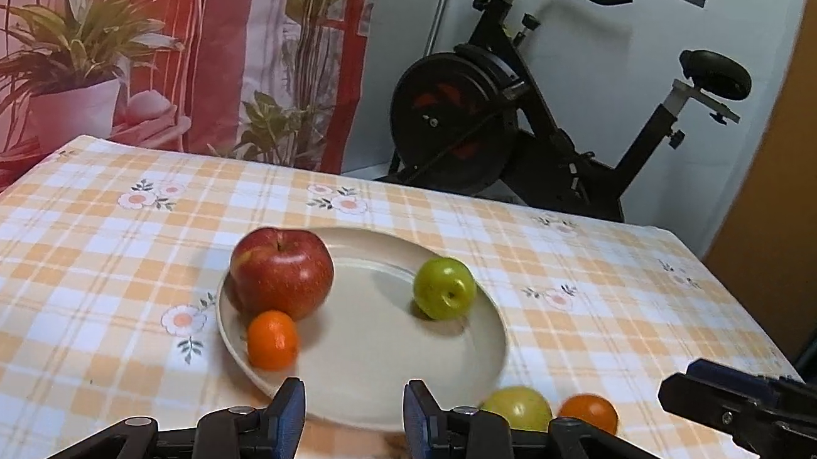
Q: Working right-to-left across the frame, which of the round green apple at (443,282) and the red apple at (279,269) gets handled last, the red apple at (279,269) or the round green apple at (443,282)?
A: the red apple
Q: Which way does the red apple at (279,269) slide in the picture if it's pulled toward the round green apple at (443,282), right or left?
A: right
